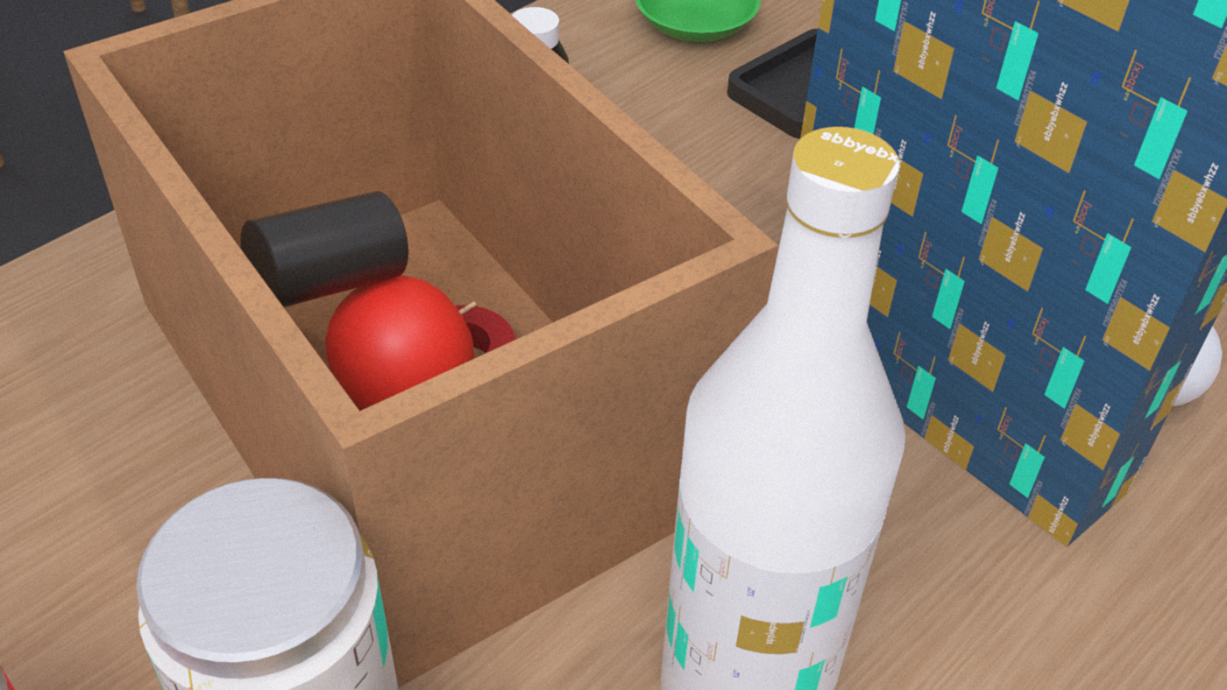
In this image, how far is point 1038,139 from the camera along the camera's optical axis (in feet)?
1.781

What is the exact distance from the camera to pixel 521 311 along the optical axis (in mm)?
750

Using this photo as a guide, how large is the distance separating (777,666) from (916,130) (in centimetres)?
25.3

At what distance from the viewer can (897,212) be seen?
0.628 m

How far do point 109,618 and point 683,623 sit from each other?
0.913 feet

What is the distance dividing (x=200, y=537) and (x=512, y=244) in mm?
323

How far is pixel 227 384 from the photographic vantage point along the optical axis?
0.618m

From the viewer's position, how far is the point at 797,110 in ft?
2.937

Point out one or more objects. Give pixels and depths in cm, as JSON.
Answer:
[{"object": "bowl", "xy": [698, 17], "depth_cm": 97.3}, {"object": "jar", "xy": [264, 594], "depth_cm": 45.0}]

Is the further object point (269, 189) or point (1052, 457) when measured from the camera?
point (269, 189)

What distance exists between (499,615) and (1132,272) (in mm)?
314

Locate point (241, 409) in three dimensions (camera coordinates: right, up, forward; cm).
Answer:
(-17.5, -3.0, 61.2)

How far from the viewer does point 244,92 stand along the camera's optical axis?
687 millimetres

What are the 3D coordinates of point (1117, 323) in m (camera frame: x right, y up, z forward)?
(0.216, 0.009, 0.555)

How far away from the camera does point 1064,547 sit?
2.120ft

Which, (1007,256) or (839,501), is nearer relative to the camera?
(839,501)

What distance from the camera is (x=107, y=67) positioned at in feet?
2.035

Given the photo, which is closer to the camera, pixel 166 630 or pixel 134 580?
pixel 166 630
